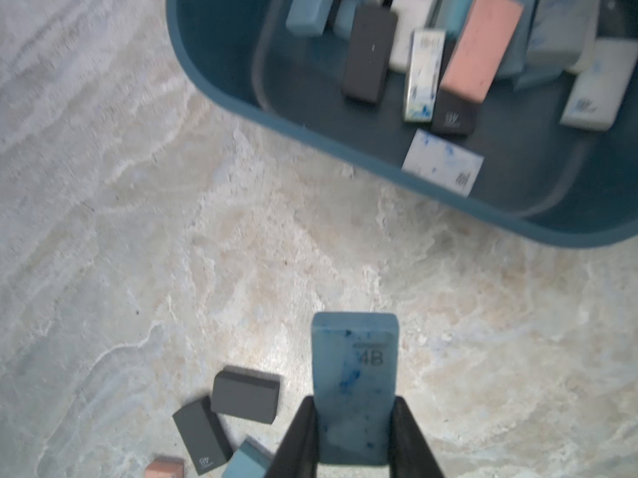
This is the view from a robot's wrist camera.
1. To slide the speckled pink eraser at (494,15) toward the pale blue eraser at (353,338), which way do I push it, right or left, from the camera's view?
Left
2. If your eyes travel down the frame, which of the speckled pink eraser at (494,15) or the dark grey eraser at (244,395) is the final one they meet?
The dark grey eraser
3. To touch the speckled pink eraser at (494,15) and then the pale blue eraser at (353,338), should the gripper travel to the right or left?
Left
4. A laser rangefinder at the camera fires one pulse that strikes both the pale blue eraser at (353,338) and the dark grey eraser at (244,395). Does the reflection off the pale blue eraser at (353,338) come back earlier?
Yes
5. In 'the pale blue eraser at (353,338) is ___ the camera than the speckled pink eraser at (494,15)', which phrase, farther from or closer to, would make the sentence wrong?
Farther from
